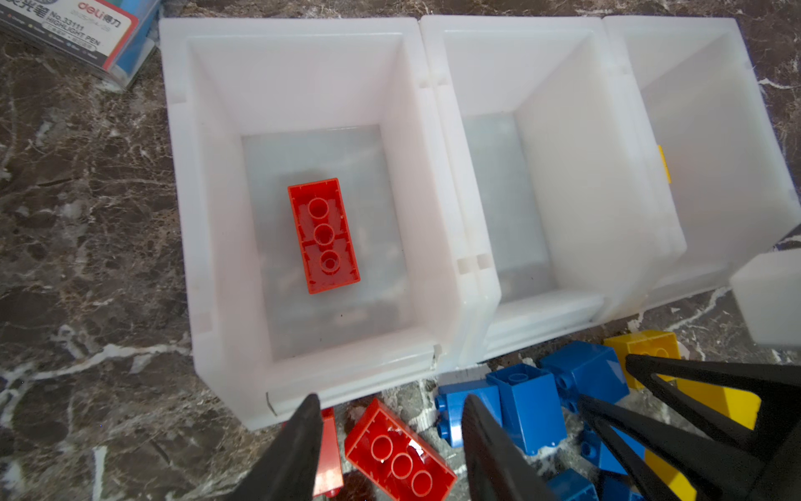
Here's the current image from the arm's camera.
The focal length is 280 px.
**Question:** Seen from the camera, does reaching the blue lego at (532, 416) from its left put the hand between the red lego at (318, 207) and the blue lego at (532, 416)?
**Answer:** yes

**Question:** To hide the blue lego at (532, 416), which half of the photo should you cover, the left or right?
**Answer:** right

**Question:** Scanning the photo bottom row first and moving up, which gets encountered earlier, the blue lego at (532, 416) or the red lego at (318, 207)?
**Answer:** the blue lego

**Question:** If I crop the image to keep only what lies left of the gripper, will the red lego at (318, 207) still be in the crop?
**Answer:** yes

